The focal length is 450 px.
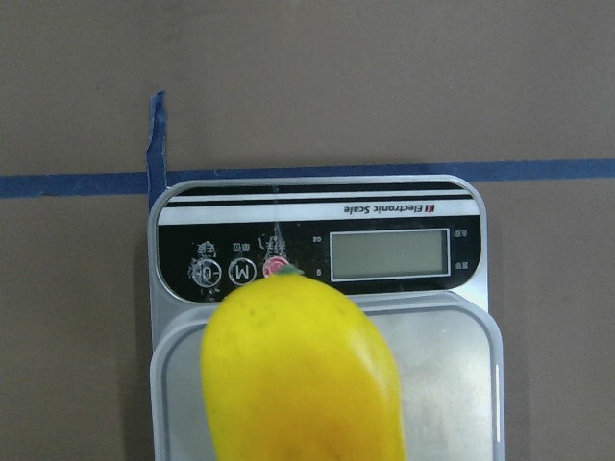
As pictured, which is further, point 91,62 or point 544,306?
point 544,306

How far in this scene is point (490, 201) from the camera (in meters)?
0.223

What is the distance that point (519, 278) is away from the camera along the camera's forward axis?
22.8cm

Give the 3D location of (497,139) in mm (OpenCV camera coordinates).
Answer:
(95, -46, 222)

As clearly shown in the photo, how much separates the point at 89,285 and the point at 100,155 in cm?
5.9

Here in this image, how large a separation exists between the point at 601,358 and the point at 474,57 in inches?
6.75

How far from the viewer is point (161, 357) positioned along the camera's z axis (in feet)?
0.556

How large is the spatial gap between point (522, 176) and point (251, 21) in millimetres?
152

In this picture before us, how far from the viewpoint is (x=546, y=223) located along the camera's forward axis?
0.750 ft

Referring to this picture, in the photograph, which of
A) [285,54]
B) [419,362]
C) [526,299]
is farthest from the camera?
[526,299]

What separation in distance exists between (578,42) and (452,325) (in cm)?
16.1

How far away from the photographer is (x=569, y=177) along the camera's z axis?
0.229 meters

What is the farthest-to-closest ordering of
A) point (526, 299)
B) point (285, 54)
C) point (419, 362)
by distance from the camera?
point (526, 299)
point (285, 54)
point (419, 362)

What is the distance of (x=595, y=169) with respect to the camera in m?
0.231

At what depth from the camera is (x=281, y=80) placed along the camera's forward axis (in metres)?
0.207

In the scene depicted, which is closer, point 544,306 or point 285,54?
point 285,54

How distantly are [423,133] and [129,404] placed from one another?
18.8cm

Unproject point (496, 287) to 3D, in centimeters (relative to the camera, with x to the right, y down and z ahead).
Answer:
(9.6, 2.8, 22.6)

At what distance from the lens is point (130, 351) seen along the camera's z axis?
0.669ft

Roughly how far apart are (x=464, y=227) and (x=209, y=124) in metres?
0.124

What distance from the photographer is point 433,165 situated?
219mm

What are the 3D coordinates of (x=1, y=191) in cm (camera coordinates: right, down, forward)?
(-13.4, -1.8, 19.4)

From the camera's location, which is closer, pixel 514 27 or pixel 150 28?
pixel 150 28
